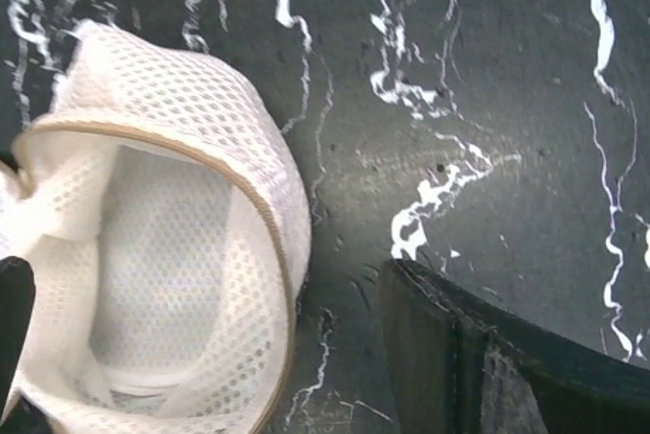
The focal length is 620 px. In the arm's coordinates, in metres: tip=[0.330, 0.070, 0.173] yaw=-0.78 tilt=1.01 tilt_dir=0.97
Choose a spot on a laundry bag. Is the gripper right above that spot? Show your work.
Laundry bag: pixel (150, 214)
Going straight down, the gripper lands at: (298, 267)
Offset right in the picture ≈ -0.078 m
Offset up in the picture ≈ 0.027 m
Picture right, in the arm's axes = (cos(yaw), sin(yaw)) = (cos(-0.78), sin(-0.78)) = (0.711, -0.703)
Picture up, in the arm's axes = (-sin(yaw), cos(yaw)) = (0.703, 0.711)
Move = offset right × picture right + offset up × picture up = -0.078 × (0.711, -0.703) + 0.027 × (0.703, 0.711) = (-0.036, 0.074) m
Goal = tip + move = (0.330, 0.070) + (-0.036, 0.074) = (0.294, 0.144) m
Length of the move = √((-0.036)² + 0.074²) = 0.082 m
Lined up (within 0.02 m)? 0.082 ≥ 0.02, so no
